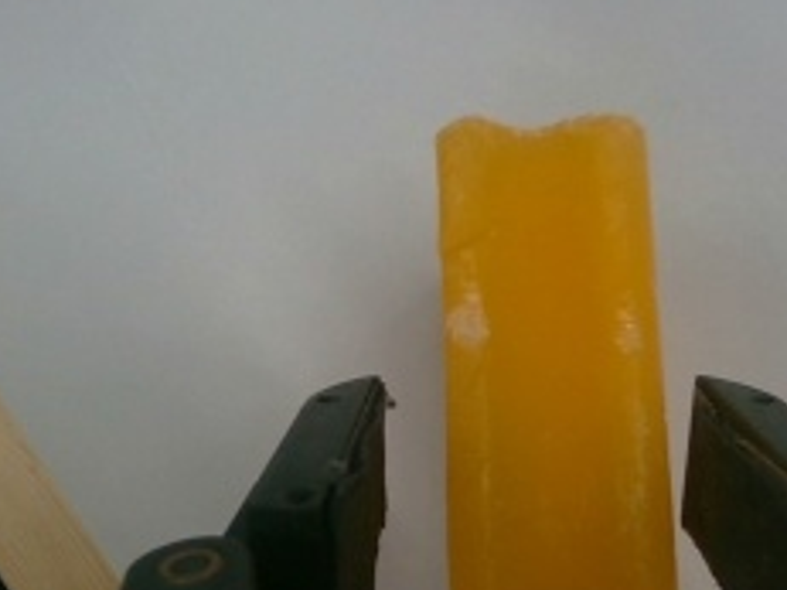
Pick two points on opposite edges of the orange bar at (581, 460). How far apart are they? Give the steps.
Actual size ≈ 2.7 cm
Opposite edges: (449, 470), (666, 455)
Apparent size = √((666 - 449)² + (470 - 455)²) = 218 px
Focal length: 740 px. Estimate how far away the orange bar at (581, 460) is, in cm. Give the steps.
Distance from the camera = focal length · actual size / apparent size = 740 · 2.7 / 218 = 9.2 cm
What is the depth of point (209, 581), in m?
0.067
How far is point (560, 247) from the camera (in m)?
0.095
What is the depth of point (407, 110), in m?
0.167
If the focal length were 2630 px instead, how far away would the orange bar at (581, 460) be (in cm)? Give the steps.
Distance from the camera = focal length · actual size / apparent size = 2630 · 2.7 / 218 = 32.6 cm
